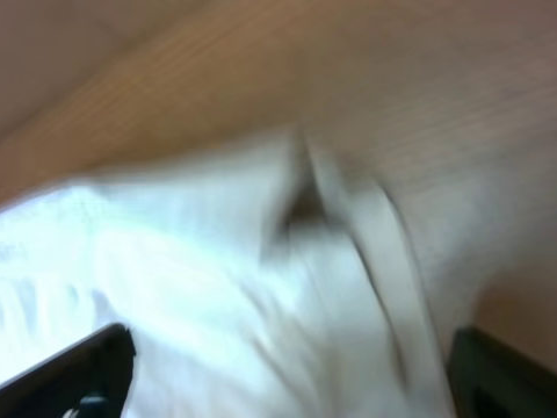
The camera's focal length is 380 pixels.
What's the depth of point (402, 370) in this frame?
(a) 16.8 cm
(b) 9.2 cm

a

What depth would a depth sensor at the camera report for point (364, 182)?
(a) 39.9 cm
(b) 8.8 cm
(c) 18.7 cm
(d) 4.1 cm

c

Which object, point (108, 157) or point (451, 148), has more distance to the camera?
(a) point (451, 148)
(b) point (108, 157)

b

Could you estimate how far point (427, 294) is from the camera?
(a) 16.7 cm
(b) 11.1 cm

a

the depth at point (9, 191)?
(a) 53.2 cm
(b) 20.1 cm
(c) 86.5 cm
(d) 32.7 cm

d

